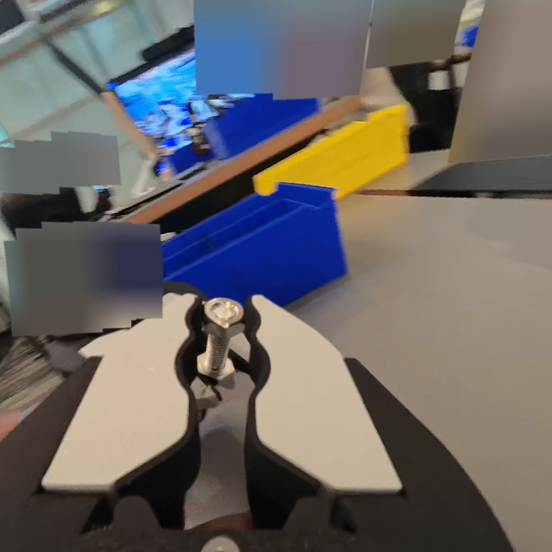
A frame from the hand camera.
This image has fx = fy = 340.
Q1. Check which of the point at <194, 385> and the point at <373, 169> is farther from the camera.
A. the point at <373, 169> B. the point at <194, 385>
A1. A

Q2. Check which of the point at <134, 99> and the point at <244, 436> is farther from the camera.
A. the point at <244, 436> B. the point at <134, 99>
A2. B

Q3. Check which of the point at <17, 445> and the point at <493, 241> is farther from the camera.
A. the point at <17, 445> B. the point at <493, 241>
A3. B

